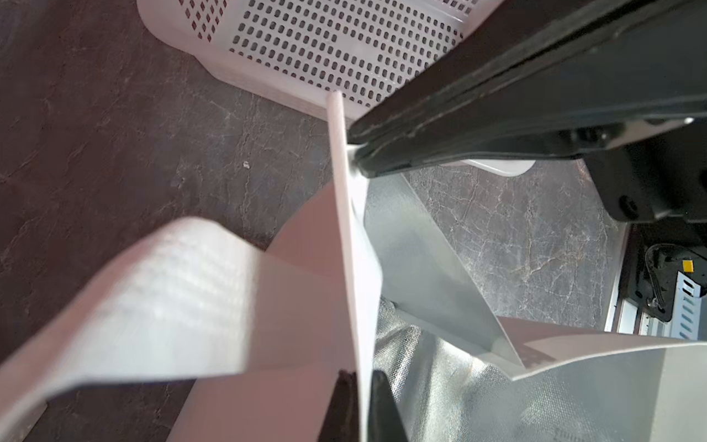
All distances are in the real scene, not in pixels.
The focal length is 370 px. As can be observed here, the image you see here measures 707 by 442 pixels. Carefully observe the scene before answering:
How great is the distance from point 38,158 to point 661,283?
0.665 meters

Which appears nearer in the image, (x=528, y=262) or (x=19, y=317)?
(x=19, y=317)

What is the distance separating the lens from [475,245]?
41.4 centimetres

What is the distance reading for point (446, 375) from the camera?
1.230 ft

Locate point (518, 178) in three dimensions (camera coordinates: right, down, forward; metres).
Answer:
(0.201, -0.050, 0.444)

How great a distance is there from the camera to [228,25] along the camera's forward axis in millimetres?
371

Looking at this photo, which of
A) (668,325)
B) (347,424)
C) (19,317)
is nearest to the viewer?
(347,424)

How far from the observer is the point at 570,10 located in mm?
69

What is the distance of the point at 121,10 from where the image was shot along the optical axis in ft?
1.166

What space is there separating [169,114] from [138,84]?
0.129 feet

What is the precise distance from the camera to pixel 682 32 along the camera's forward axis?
6.1cm

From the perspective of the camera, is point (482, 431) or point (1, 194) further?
point (482, 431)

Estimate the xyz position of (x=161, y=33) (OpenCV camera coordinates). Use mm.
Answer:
(-138, -127, 260)

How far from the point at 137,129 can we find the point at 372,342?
13.52 inches

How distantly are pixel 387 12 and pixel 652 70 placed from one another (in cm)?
42.3

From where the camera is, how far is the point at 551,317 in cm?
42.2

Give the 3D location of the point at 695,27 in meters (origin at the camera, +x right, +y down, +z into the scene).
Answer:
(0.060, -0.031, 0.060)

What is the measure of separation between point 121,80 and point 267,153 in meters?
0.148

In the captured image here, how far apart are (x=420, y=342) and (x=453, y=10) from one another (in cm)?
37.0

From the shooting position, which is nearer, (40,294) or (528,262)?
(40,294)

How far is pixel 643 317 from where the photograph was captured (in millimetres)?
455

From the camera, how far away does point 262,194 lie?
1.187ft

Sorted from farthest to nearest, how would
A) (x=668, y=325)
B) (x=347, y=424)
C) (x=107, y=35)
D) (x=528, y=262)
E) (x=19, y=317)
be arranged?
(x=668, y=325) → (x=528, y=262) → (x=107, y=35) → (x=19, y=317) → (x=347, y=424)
